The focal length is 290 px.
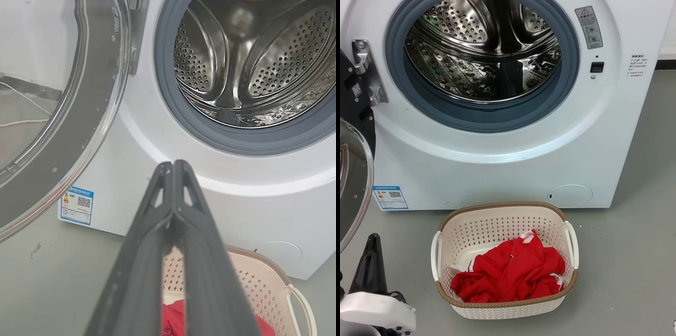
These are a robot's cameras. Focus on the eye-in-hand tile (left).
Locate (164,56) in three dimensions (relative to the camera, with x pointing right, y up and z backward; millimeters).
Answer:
(-7, 174, -440)

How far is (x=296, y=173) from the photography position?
529mm

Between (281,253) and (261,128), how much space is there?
302 mm

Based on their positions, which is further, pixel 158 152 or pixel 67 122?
pixel 158 152

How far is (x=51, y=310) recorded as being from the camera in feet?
1.827

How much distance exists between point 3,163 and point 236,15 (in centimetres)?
67.9

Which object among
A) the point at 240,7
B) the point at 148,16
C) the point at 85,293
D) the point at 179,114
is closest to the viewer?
the point at 148,16

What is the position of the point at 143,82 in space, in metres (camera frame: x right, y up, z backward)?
(-0.041, 0.141, -0.469)

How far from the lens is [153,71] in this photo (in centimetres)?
45.6

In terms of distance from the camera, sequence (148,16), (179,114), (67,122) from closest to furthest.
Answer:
1. (67,122)
2. (148,16)
3. (179,114)

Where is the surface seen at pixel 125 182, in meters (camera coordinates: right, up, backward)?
(-0.085, -0.028, -0.577)

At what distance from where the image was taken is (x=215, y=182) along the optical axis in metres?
0.559

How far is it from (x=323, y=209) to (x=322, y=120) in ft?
0.611

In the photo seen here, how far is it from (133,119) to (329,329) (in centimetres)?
63.7

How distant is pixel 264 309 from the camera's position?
56.4 centimetres

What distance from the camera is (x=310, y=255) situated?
2.103 feet

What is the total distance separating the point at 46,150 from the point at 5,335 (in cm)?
38.8

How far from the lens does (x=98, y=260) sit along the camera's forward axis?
2.144 feet

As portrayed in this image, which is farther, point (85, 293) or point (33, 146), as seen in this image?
point (85, 293)

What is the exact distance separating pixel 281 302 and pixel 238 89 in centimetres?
56.3

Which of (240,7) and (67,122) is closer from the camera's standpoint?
(67,122)

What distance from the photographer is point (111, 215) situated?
2.103 feet

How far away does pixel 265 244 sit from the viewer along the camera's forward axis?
2.076 feet
